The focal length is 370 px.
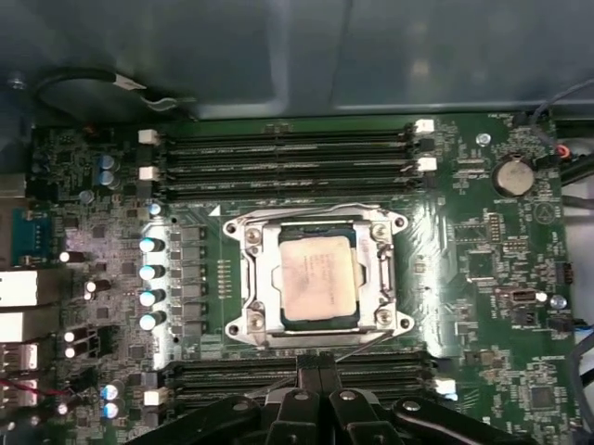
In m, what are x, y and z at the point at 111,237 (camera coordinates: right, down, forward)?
(-0.102, 0.006, 0.205)

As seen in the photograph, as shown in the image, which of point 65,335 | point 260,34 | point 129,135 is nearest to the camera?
point 260,34

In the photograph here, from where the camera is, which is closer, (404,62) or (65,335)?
(404,62)

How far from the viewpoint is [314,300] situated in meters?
0.20

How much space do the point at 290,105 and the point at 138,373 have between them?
0.17 metres

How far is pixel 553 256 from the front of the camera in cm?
20.7

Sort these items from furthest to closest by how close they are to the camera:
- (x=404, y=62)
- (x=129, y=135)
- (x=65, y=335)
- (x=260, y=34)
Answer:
(x=129, y=135), (x=65, y=335), (x=404, y=62), (x=260, y=34)

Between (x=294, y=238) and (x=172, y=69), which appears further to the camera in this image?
(x=294, y=238)

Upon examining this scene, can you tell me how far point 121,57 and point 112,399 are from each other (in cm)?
16.7

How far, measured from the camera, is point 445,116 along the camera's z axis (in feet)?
0.70

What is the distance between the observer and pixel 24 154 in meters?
0.20

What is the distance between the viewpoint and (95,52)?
14.5 cm

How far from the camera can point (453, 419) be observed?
0.10m

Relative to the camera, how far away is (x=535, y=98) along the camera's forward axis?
20.2cm

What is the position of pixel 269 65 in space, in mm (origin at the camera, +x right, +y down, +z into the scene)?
(-11, -71, 161)

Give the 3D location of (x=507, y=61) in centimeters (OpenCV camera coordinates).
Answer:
(9.4, -7.3, 16.2)

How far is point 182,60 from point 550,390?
0.831ft

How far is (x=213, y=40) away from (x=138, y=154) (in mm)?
82

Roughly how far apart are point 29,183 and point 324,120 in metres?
0.16

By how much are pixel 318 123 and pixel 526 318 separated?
0.524 feet

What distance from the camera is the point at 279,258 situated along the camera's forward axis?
19.7cm

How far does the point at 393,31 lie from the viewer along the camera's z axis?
13.6cm
